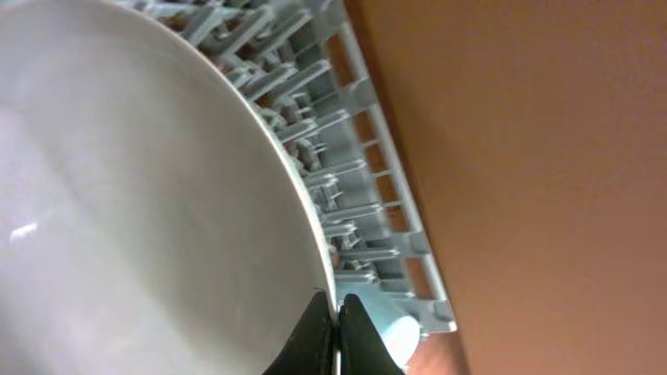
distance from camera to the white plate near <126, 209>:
16.1 cm.
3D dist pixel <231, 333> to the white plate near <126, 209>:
7.7 cm.
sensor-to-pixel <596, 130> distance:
43.5 cm.
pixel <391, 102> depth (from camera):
59.4 cm.
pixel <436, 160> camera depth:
57.8 cm.
